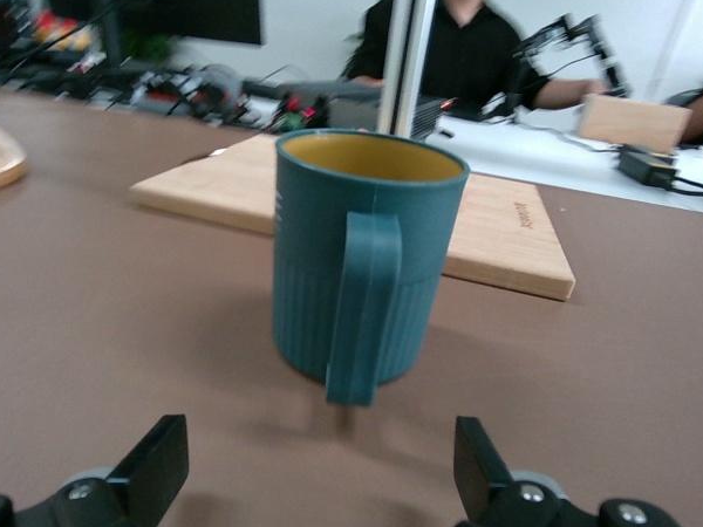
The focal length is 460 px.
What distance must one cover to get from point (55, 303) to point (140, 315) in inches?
1.74

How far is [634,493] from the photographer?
0.554 ft

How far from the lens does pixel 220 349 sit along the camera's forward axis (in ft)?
0.704

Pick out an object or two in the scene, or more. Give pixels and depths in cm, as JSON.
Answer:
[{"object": "cup", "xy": [363, 248], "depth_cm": 14.6}]

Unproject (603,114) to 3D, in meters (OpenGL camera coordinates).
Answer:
(0.580, 0.343, -1.043)

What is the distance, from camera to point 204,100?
708 millimetres

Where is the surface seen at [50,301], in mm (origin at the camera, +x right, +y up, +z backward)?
(-155, -20, -231)

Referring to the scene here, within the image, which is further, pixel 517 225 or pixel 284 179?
pixel 517 225

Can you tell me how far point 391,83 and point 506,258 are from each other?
12.45 inches

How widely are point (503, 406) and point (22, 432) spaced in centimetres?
19.1

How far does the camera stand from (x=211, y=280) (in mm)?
269

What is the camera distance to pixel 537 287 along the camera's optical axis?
0.302m

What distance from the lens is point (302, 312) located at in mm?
191

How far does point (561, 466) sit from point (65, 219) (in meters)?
0.337

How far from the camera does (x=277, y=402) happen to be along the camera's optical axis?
0.189 meters

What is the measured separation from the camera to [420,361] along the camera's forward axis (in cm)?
22.5

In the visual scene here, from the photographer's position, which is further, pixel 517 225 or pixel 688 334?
pixel 517 225

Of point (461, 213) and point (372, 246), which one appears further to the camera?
point (461, 213)
